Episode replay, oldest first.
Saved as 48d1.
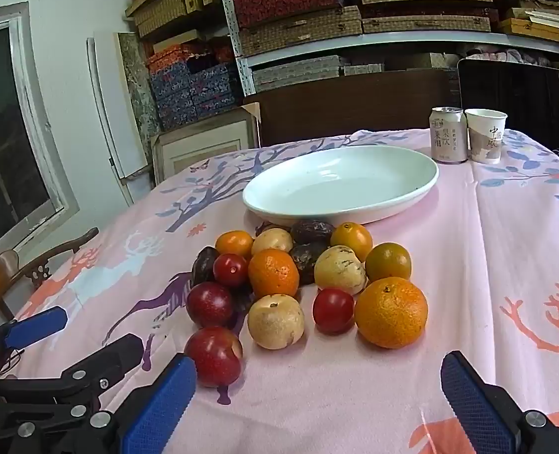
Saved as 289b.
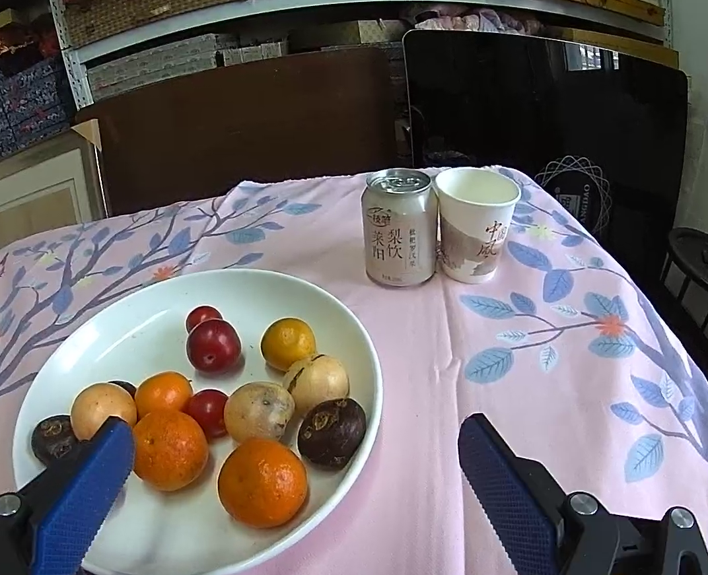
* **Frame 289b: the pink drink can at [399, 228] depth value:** 12.8 in
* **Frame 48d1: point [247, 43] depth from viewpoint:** 48.3 in
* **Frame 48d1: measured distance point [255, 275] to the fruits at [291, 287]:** 1.1 in
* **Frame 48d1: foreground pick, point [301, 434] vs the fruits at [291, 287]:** point [301, 434]
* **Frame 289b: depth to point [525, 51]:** 33.7 in
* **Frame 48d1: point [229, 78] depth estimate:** 55.8 in
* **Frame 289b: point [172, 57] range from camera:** 36.4 in
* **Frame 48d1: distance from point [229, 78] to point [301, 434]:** 61.8 in
